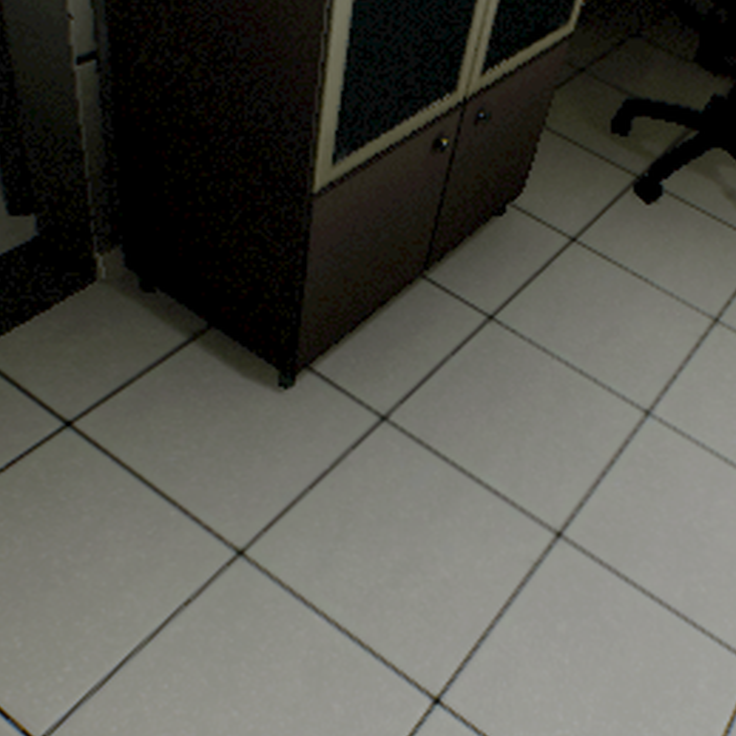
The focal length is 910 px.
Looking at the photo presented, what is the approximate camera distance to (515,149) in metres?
2.53

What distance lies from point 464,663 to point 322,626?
29 centimetres

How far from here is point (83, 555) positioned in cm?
185

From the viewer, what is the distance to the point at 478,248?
2708mm

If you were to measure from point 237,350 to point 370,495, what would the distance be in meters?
0.53

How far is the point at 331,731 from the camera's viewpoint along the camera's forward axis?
1.66 meters

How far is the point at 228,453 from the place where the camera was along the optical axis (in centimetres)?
207

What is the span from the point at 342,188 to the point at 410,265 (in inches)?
21.6

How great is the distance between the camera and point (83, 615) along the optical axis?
1.77 m

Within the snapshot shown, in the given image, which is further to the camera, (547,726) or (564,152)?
(564,152)

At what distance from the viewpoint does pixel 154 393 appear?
2.16 meters

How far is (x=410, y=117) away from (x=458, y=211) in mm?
535

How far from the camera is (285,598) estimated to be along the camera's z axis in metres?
1.84

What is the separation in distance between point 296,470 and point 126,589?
45 centimetres

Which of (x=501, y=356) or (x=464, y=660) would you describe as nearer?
(x=464, y=660)

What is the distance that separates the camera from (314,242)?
186 cm

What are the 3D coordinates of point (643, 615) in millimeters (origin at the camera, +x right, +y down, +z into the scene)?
(604, 539, 1913)

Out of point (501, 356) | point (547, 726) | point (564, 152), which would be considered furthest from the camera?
point (564, 152)

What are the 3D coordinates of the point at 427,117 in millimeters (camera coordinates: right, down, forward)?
(138, -539, 1984)

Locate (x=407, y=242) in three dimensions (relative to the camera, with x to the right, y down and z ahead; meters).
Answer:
(0.11, -0.30, 2.26)

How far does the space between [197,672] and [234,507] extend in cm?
37

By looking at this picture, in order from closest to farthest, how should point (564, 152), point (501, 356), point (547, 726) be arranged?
point (547, 726) → point (501, 356) → point (564, 152)
